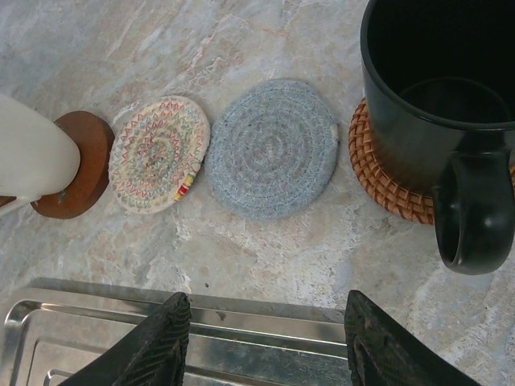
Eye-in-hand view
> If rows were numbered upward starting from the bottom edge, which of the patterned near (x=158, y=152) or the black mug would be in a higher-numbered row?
the black mug
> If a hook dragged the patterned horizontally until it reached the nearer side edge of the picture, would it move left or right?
left
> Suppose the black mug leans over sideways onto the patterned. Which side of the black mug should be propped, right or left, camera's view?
left
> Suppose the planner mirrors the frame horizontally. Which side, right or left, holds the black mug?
left
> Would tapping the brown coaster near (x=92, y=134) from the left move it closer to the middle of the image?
yes
